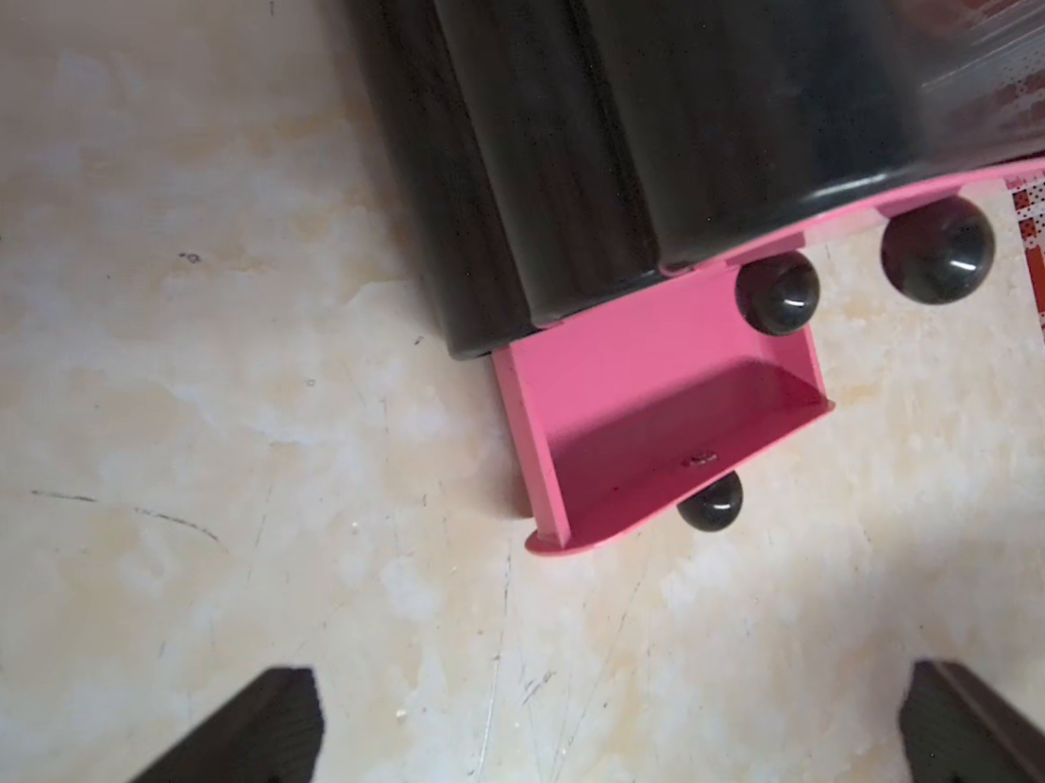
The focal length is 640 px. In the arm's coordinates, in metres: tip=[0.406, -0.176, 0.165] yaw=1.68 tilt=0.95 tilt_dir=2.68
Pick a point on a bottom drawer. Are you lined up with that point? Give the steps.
Bottom drawer: pixel (674, 407)
Spot straight below the gripper: (335, 613)
Gap right in the picture ≈ 0.132 m
Gap up in the picture ≈ 0.074 m
Picture right, in the arm's axes = (cos(yaw), sin(yaw)) = (cos(1.68), sin(1.68)) = (-0.109, 0.994)
Picture up, in the arm's axes = (-sin(yaw), cos(yaw)) = (-0.994, -0.109)
Move = gap right × picture right + gap up × picture up = 0.132 × (-0.109, 0.994) + 0.074 × (-0.994, -0.109) = (-0.088, 0.123) m
Goal = tip + move = (0.406, -0.176) + (-0.088, 0.123) = (0.318, -0.053) m
Length of the move = √((-0.088)² + 0.123²) = 0.151 m
Lined up (within 0.02 m)? 0.151 ≥ 0.02, so no
